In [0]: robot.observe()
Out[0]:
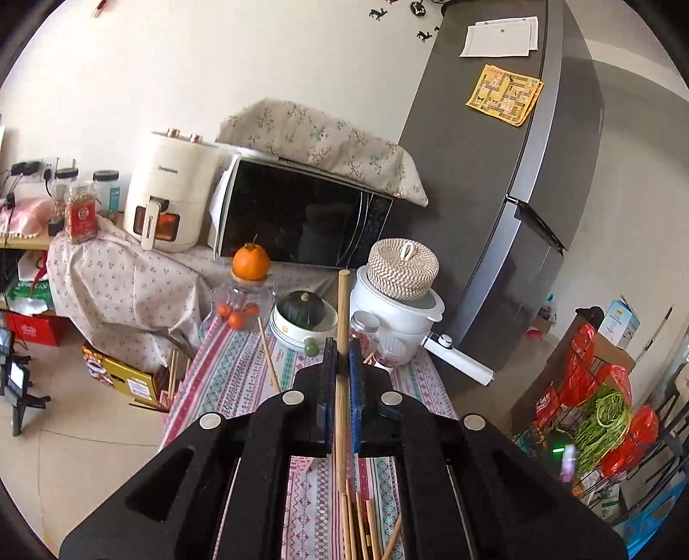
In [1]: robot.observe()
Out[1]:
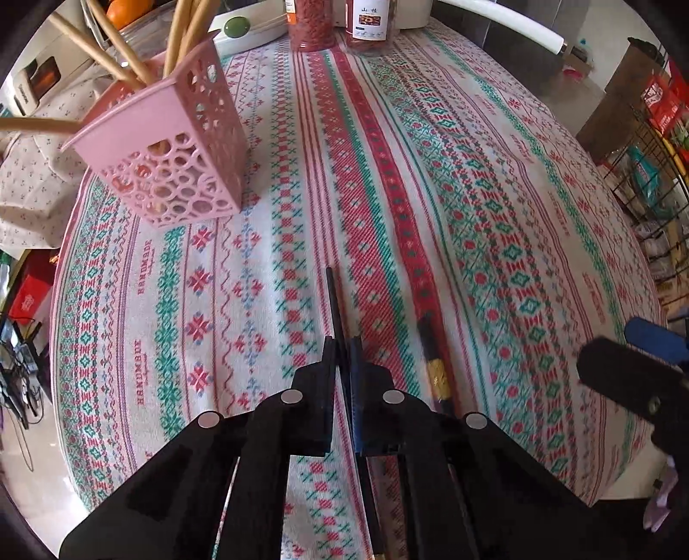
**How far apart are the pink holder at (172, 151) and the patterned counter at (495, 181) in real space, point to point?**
20.5 cm

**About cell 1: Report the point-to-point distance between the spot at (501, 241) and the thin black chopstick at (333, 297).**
10.9 cm

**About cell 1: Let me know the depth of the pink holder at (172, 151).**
9.5 cm

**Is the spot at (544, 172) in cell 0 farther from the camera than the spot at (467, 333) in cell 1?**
yes

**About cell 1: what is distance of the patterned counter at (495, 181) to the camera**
16.3 cm

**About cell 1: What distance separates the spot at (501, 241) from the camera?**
14.4 cm

